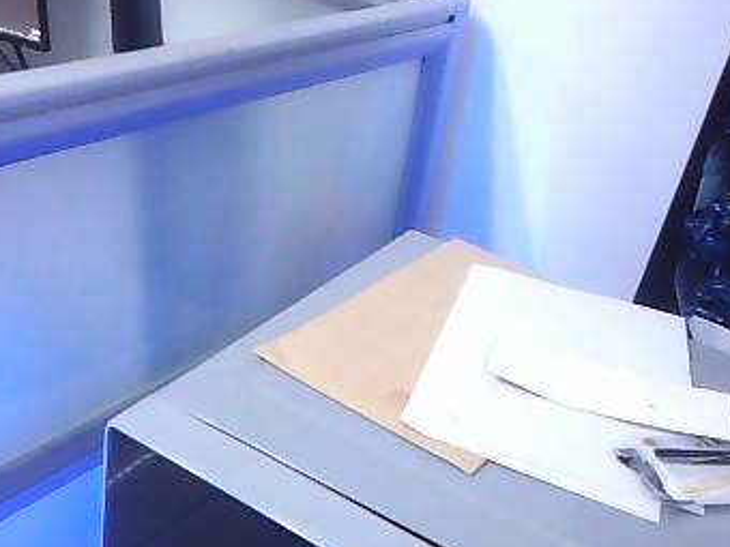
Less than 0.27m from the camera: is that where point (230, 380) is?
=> nope
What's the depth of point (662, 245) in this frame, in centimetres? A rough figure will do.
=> 82cm
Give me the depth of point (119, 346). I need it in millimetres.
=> 742mm
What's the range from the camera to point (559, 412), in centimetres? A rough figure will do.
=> 54cm
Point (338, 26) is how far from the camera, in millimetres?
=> 810mm
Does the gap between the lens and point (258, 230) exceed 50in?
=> nope
